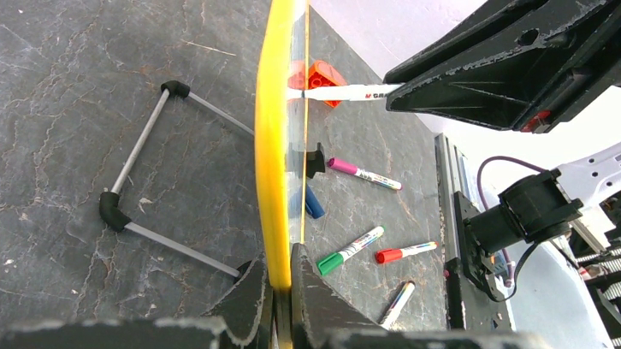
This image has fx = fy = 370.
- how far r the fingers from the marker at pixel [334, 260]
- roughly 18.9 centimeters
